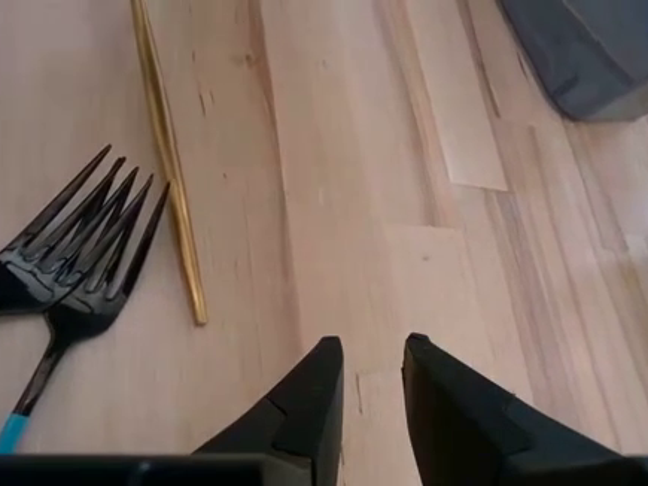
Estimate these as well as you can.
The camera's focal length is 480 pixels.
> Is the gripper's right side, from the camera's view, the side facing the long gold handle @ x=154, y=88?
No
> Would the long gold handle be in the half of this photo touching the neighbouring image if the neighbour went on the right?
No
